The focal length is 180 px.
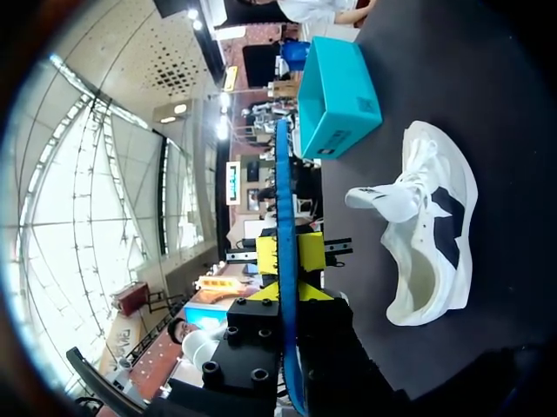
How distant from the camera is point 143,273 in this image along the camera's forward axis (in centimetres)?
411.0

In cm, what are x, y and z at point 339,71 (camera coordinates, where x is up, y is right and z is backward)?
(34.5, 11.9, -33.5)

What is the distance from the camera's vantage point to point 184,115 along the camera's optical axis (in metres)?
5.314

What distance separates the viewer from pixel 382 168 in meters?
0.385

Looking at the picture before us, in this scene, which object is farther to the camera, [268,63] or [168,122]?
[168,122]

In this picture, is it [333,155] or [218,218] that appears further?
[218,218]

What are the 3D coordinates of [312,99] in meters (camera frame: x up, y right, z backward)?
(0.496, 0.092, -0.682)

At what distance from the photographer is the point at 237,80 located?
5060 mm

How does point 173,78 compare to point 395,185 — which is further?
point 173,78

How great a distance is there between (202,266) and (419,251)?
7.858 m

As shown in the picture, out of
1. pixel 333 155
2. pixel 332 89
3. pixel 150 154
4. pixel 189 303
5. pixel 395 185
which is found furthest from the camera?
pixel 150 154

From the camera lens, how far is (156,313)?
3.949m

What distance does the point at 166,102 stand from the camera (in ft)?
15.789

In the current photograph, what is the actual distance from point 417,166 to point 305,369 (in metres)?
0.232

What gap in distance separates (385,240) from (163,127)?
7.848 metres

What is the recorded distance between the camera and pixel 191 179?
252.04 inches

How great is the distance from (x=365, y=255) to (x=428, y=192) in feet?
1.182

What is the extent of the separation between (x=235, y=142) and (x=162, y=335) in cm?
672.4

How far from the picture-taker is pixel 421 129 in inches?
7.46

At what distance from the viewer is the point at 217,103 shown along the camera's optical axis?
559.5 cm

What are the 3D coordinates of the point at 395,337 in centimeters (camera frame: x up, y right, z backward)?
(-28.6, 24.2, -29.9)

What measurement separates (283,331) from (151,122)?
7.895 m

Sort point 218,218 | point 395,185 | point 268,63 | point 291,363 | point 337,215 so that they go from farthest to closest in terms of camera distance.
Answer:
point 218,218 → point 268,63 → point 337,215 → point 395,185 → point 291,363
